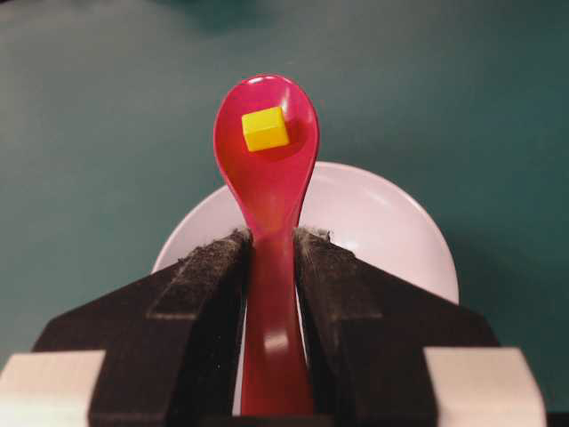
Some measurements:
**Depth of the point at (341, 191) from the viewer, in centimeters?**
32.6cm

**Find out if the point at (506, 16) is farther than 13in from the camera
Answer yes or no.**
yes

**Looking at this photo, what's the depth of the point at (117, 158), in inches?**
17.0in

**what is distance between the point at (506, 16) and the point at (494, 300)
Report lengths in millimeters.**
232mm

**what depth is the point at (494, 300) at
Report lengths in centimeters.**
31.7cm

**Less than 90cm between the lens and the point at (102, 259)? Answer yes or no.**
yes

